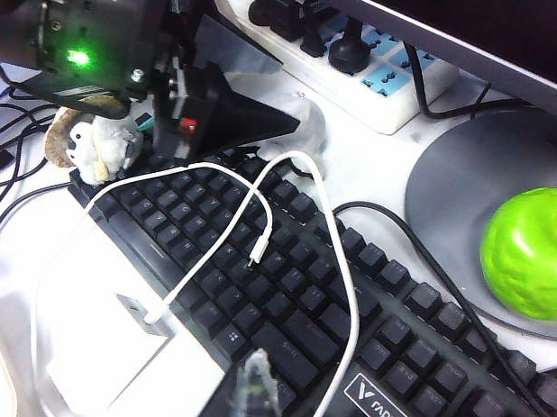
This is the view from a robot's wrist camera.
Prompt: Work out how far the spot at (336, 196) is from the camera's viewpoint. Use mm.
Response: 356 millimeters

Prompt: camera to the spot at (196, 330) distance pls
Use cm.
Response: 28.8 centimeters

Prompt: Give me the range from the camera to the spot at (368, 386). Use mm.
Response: 251 millimeters

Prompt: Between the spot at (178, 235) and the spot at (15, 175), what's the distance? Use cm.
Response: 22.1 centimeters

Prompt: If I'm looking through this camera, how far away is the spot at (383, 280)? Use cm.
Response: 27.1 centimeters

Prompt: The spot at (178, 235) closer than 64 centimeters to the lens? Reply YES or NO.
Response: YES

